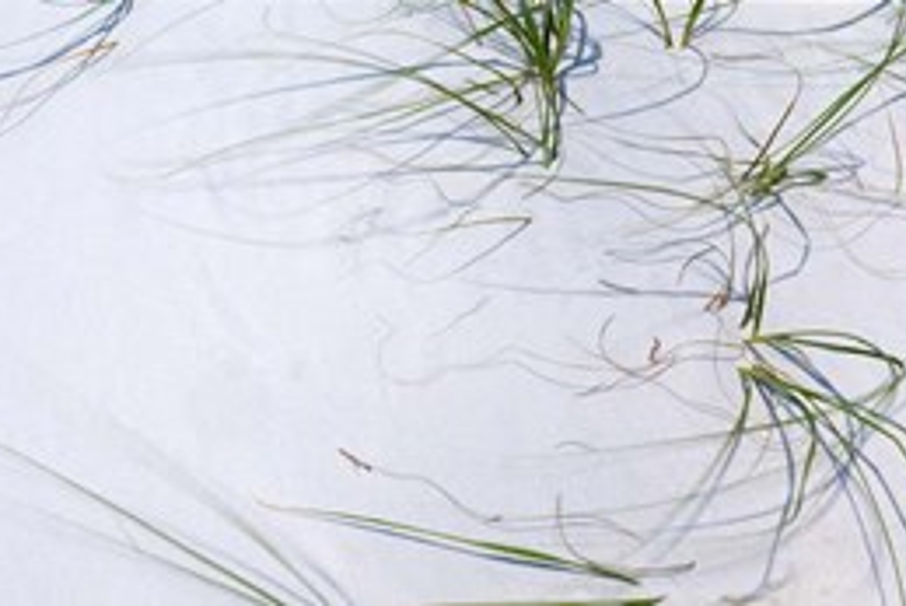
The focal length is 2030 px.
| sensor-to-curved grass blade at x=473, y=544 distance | 164 cm |
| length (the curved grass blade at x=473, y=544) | 29 cm |
